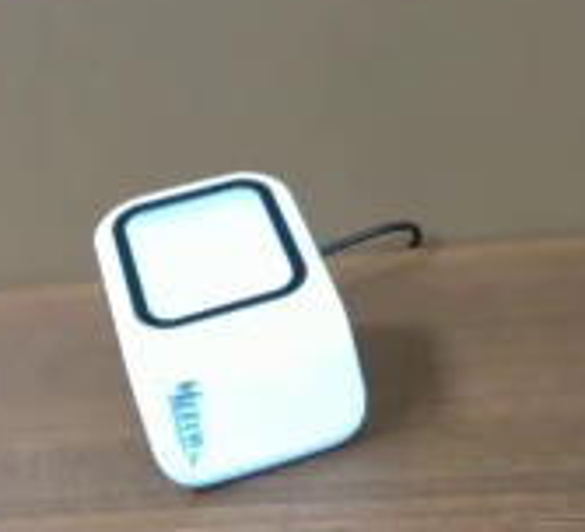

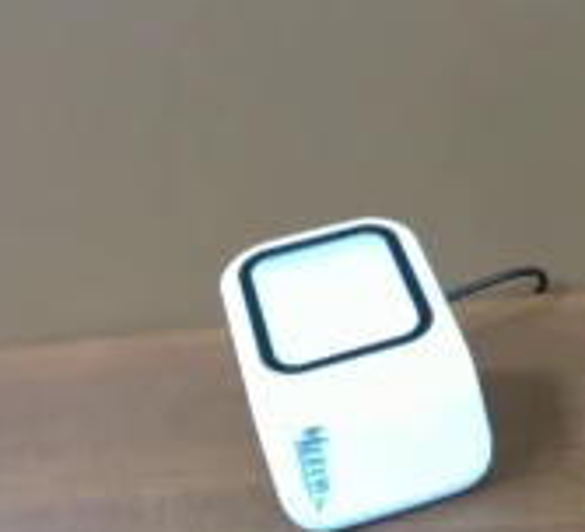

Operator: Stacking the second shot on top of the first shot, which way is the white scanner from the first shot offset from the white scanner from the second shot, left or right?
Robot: left
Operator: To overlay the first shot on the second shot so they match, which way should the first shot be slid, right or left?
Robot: right
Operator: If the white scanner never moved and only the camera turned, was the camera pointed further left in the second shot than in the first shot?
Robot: yes
